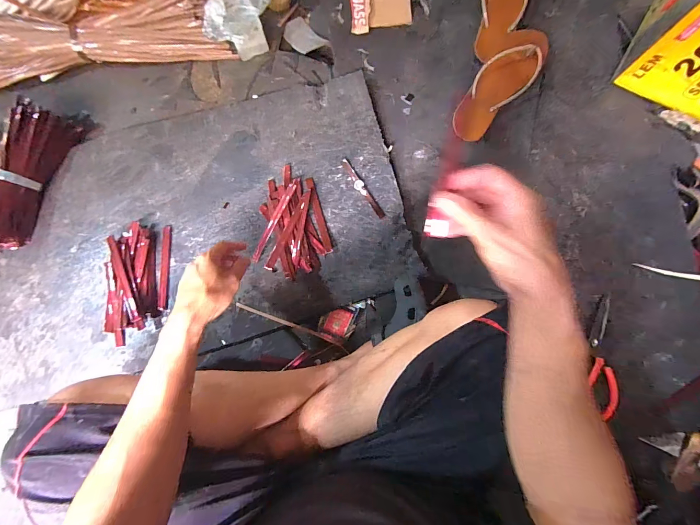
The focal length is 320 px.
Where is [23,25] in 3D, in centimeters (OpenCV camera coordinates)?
(-62.1, -44.9, 60.1)

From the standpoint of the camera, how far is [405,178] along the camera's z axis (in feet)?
1.914

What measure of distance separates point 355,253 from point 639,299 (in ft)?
1.639

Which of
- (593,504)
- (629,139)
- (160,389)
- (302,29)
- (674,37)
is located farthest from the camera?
(302,29)

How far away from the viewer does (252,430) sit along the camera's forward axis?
0.440 m

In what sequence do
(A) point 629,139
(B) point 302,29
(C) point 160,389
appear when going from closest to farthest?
(C) point 160,389 → (A) point 629,139 → (B) point 302,29

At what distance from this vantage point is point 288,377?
1.667 feet

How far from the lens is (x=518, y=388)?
0.317 metres

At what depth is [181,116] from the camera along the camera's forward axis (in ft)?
1.931

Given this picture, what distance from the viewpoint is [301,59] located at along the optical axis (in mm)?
632

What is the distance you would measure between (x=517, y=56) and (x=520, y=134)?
132 mm

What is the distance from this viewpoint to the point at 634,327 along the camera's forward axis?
1.796ft

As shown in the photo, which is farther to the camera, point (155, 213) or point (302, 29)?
point (302, 29)

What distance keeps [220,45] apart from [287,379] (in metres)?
0.642

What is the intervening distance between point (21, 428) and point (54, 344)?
0.251 m

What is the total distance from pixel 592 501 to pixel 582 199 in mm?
504

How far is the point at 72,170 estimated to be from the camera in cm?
56.1

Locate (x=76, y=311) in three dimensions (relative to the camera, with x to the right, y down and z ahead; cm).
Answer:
(-46.9, 8.5, 54.2)

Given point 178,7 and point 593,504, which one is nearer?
point 593,504

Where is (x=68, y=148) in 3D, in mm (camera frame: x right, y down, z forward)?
(-504, -203, 565)

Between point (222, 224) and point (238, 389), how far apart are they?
0.919ft

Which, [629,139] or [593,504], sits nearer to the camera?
[593,504]

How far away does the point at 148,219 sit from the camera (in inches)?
21.79
